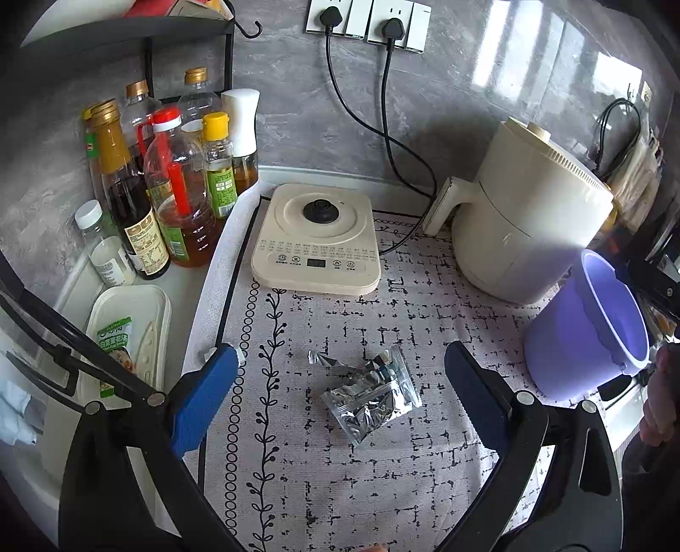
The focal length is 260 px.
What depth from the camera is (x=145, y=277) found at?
0.979 ft

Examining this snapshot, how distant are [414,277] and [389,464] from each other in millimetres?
265

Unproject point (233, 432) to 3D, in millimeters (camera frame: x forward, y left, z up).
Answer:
(211, 106, -161)

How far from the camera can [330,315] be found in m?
0.324

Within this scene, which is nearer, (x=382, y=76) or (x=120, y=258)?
(x=120, y=258)

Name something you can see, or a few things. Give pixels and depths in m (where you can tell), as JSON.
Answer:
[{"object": "patterned counter mat", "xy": [382, 488], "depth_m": 0.193}, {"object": "purple bucket", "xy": [582, 330]}, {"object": "wall sockets", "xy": [369, 19]}, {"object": "silver foil wrapper", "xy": [368, 393], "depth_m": 0.238}]

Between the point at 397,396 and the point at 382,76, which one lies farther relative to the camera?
the point at 382,76

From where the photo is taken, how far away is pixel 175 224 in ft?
0.904

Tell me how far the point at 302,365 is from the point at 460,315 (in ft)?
0.766

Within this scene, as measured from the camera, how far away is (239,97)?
11.00 inches

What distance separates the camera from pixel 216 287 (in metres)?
0.306

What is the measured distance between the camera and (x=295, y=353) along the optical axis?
28.4cm

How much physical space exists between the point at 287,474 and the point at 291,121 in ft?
1.593

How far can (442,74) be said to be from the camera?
30.7cm

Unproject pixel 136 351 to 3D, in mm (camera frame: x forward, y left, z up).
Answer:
(222, 232, -90)

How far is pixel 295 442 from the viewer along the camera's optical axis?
21.6cm

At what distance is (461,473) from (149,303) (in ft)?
1.402

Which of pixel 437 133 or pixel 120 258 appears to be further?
pixel 437 133
